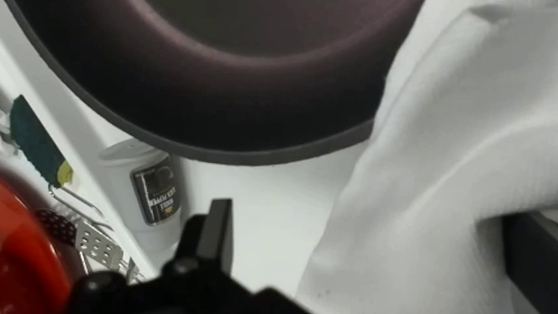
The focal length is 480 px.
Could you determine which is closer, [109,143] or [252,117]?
[252,117]

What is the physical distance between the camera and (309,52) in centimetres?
24.8

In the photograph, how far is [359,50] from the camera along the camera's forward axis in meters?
0.23

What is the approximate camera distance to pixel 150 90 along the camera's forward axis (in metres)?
0.28

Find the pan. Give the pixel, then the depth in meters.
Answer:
(256, 47), 0.262 meters

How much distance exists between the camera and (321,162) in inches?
10.37

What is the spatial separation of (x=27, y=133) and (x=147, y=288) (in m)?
0.33

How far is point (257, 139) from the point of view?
0.741 ft

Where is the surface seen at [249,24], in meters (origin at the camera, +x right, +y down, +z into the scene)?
(-0.016, -0.071, 0.260)

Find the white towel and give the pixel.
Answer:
(481,144)

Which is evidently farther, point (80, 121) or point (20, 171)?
point (20, 171)

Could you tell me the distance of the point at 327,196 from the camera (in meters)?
0.27

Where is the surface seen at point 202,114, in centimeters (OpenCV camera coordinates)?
(-4.1, -2.3, 25.8)

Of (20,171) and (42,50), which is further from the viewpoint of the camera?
(20,171)

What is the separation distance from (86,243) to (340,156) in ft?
0.82

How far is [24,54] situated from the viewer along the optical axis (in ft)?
1.17

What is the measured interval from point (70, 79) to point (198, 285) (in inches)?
7.97

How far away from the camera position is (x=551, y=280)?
12.0 cm

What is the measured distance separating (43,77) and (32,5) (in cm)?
9.6
